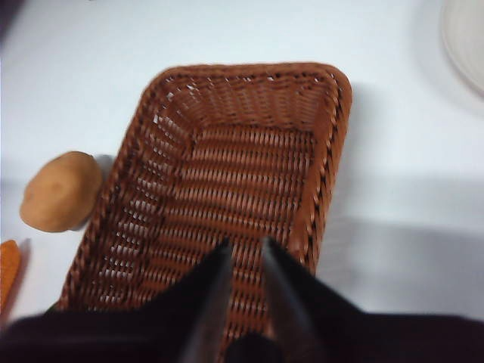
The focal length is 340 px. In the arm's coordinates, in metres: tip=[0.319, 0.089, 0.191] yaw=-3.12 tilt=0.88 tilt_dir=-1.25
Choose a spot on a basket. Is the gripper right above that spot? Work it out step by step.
Basket: at (242, 72)
Where the gripper would land: (320, 309)
Gap right in the picture ≈ -0.039 m
Gap up in the picture ≈ 0.184 m
Picture right, in the arm's axes = (cos(yaw), sin(yaw)) = (cos(-3.12), sin(-3.12)) = (-1.000, -0.022)
Picture up, in the arm's axes = (-sin(yaw), cos(yaw)) = (0.022, -1.000)
Move = gap right × picture right + gap up × picture up = -0.039 × (-1.000, -0.022) + 0.184 × (0.022, -1.000) = (0.043, -0.183) m
Goal = tip + move = (0.319, 0.089) + (0.043, -0.183) = (0.362, -0.094) m
Distance to move = √(0.043² + (-0.183)²) = 0.188 m
Lined up (within 0.02 m)? 0.188 ≥ 0.02, so no
